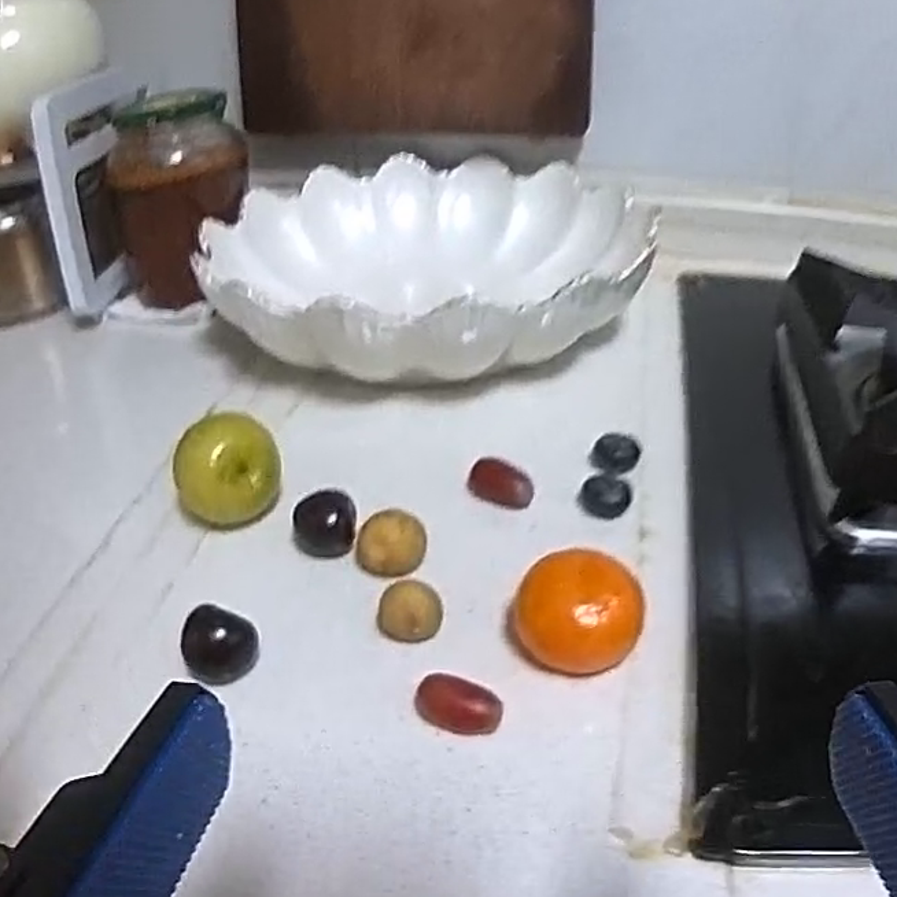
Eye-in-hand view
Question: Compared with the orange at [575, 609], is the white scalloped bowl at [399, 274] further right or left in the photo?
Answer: Left.

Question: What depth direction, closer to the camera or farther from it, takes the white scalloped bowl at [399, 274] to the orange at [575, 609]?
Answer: Closer.

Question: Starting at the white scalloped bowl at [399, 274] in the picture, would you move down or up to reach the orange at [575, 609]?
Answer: Down.

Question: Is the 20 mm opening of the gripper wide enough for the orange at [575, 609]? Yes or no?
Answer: No.

